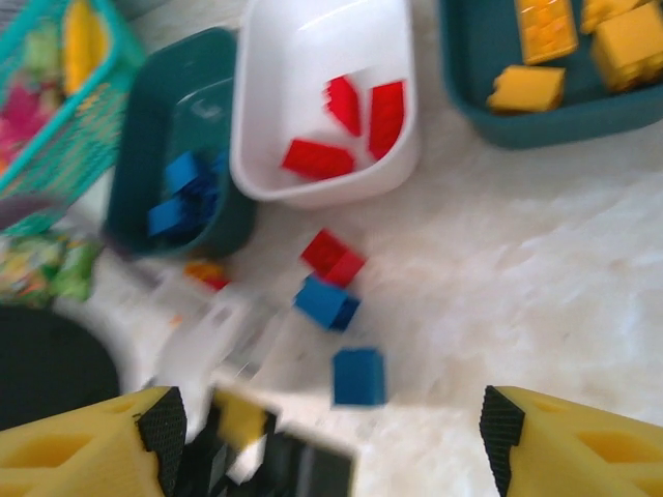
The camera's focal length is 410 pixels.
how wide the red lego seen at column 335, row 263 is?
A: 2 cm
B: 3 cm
B
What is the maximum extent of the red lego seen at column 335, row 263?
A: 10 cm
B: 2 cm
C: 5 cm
C
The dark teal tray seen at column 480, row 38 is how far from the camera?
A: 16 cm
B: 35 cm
B
